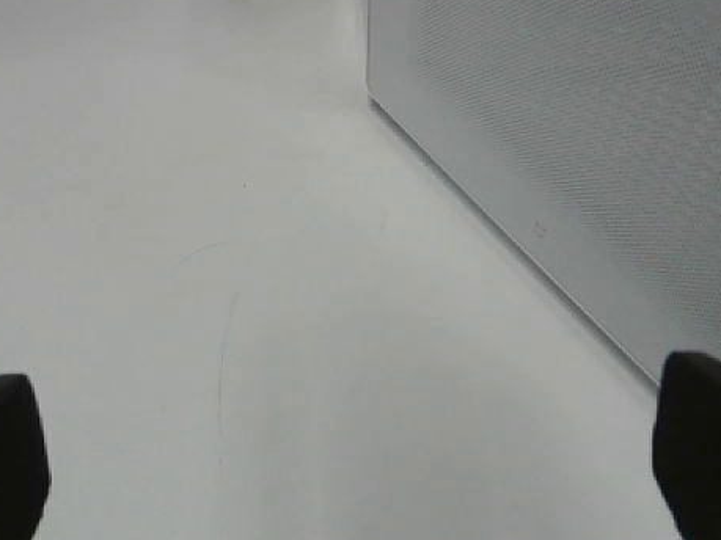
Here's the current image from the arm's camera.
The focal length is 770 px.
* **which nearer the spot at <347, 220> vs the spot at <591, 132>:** the spot at <591, 132>
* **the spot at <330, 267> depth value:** 459 millimetres
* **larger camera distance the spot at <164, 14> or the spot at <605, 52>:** the spot at <164, 14>
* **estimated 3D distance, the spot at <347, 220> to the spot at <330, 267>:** 39 millimetres
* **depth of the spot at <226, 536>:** 361 millimetres
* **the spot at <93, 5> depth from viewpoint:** 630 millimetres
